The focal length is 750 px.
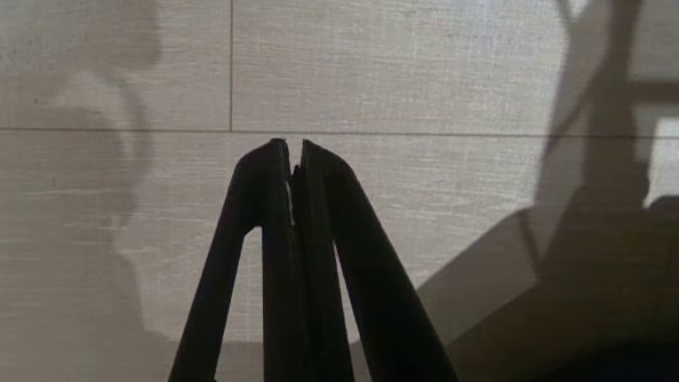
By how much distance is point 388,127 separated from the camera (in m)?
0.453

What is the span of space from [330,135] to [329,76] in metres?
0.036

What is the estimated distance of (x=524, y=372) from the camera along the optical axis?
532mm

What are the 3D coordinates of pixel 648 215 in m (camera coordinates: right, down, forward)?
(0.190, 0.015, 0.498)

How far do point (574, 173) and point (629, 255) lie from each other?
0.237ft

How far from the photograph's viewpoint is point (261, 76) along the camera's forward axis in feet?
1.413

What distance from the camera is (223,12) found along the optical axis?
1.359ft

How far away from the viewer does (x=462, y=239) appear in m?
0.488

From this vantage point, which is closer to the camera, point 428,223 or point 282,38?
point 282,38

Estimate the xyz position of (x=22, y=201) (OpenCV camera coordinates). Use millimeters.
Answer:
(-198, 6, 440)

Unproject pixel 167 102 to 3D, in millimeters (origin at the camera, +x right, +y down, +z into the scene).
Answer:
(-102, -53, 429)

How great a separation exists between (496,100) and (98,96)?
0.767ft

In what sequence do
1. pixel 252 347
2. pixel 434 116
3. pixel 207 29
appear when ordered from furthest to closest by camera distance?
pixel 252 347, pixel 434 116, pixel 207 29

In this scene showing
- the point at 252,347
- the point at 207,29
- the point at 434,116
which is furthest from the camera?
the point at 252,347

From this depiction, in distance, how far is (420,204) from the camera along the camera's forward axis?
1.558 feet

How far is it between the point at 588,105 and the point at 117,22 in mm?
279

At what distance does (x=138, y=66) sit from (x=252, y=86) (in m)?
0.067

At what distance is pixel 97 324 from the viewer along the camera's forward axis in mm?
479

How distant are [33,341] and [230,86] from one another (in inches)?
8.73

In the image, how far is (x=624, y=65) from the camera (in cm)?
45.7

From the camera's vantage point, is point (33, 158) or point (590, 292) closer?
point (33, 158)

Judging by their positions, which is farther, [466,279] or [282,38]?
[466,279]

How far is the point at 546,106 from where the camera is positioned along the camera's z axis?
0.461 m
